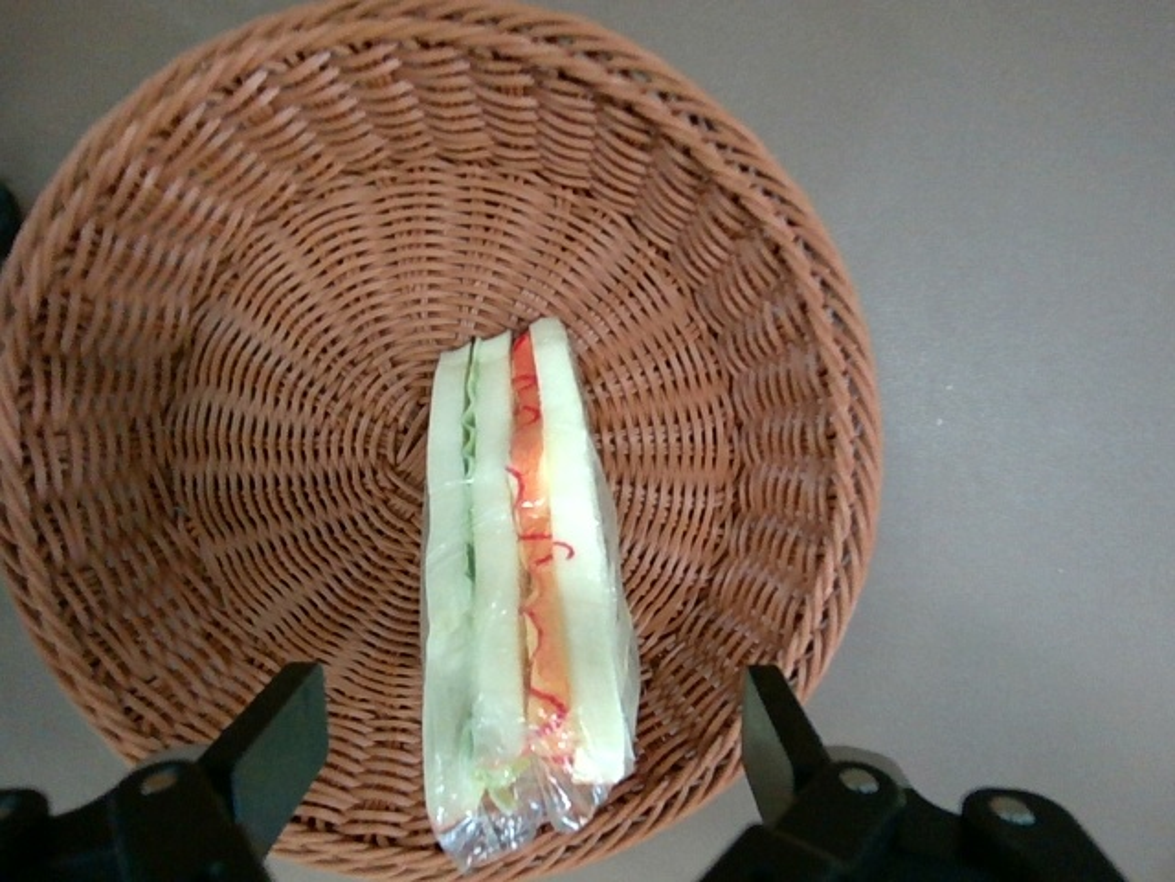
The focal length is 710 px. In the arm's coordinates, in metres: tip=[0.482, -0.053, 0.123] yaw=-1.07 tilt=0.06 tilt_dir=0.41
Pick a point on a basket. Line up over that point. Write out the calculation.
Basket: at (349, 192)
Spot straight below the gripper: (543, 654)
Error right in the picture ≈ -0.073 m
Error up in the picture ≈ 0.136 m
Picture right, in the arm's axes = (cos(yaw), sin(yaw)) = (cos(-1.07), sin(-1.07)) = (0.480, -0.877)
Picture up, in the arm's axes = (-sin(yaw), cos(yaw)) = (0.877, 0.480)
Move = error right * picture right + error up * picture up = -0.073 * (0.480, -0.877) + 0.136 * (0.877, 0.480) = (0.084, 0.129) m
New position = tip + move = (0.482, -0.053) + (0.084, 0.129) = (0.566, 0.076) m
Length of the move = sqrt(0.084^2 + 0.129^2) = 0.154 m
Lined up to begin with (within 0.02 m)? 0.154 >= 0.02, so no
